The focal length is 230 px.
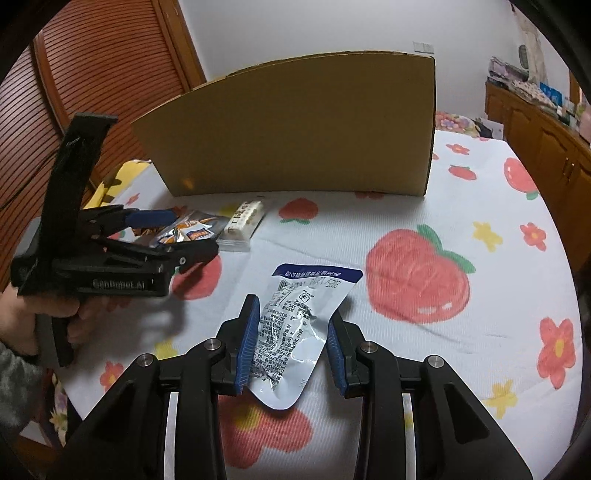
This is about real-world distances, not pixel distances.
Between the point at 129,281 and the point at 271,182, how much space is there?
0.515 ft

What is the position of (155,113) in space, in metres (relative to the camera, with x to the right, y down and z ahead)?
(-0.137, -0.135, 0.175)

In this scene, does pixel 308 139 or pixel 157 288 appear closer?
pixel 157 288

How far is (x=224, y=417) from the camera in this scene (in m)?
0.096

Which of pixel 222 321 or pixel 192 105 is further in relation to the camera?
pixel 192 105

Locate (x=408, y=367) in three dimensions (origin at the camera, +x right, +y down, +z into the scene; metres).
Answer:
(0.043, 0.045, 0.065)

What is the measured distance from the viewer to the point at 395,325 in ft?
0.371

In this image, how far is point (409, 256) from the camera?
14.0 centimetres

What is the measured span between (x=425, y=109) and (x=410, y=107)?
0.011m

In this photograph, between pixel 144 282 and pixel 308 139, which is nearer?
pixel 144 282

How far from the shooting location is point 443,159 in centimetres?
20.9

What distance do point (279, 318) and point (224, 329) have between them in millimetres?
31

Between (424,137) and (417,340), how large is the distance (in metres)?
0.140

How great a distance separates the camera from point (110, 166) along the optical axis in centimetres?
62.1

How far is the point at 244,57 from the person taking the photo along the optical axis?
57.18 inches

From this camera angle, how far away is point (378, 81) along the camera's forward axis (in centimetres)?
11.5

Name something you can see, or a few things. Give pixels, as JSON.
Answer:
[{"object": "blue top band", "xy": [317, 273]}]

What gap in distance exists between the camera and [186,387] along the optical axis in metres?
0.053
